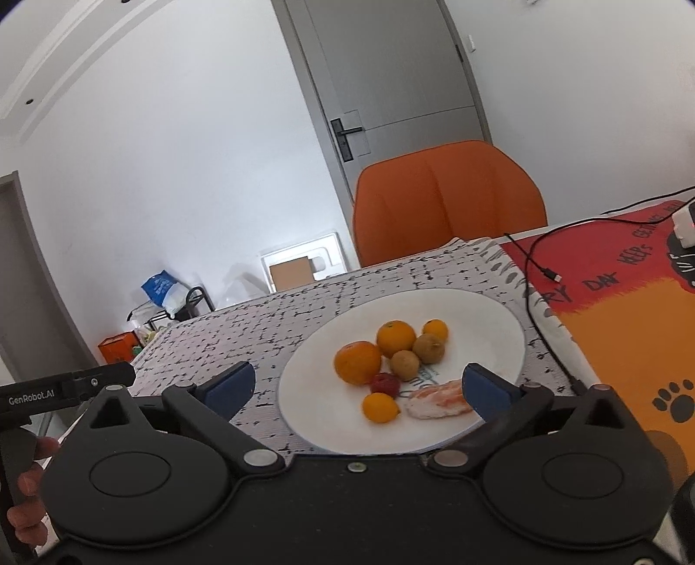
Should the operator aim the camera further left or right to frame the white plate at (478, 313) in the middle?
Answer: Right
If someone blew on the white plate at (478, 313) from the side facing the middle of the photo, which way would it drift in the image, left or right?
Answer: Right
